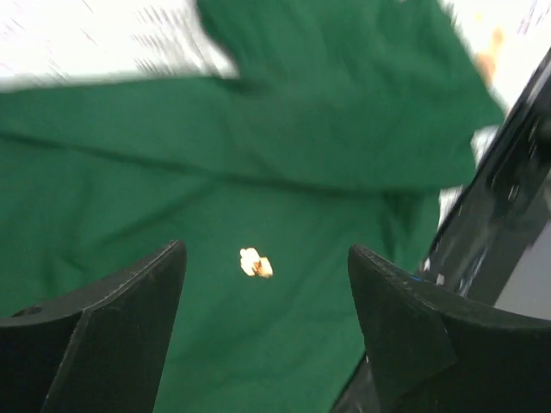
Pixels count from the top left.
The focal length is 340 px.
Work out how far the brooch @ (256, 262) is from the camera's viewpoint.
31 cm
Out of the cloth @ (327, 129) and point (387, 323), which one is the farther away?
the cloth @ (327, 129)
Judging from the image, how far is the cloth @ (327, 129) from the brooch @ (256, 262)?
13 cm
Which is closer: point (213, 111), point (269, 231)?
point (213, 111)
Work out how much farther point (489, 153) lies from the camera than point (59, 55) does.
14 cm
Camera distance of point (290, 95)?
29 cm
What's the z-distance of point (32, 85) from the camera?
24 cm
